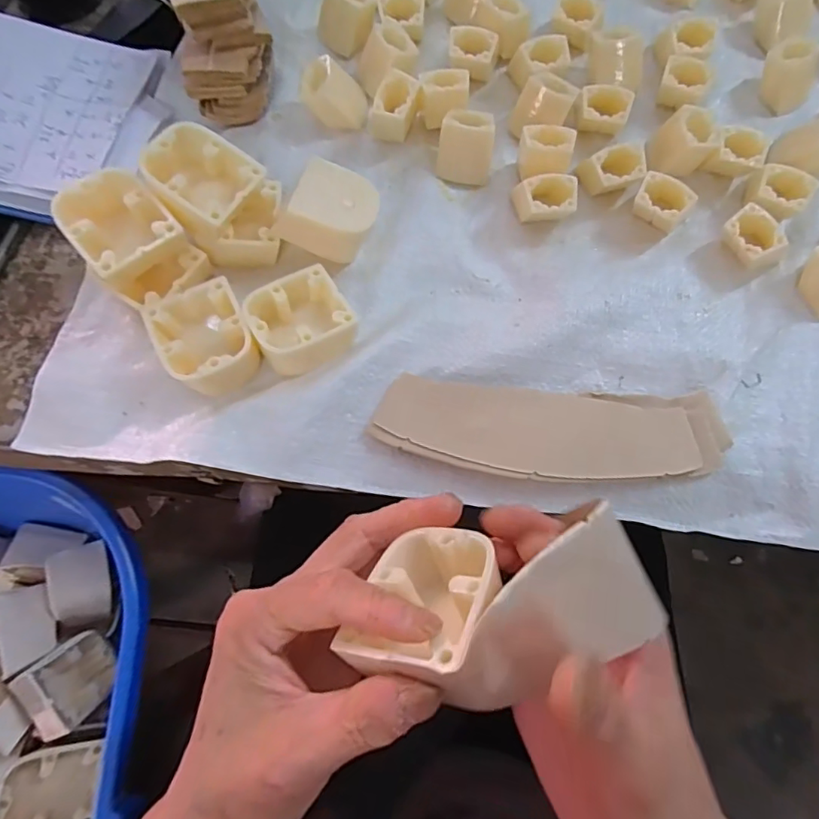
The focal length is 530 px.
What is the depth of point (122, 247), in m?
0.288
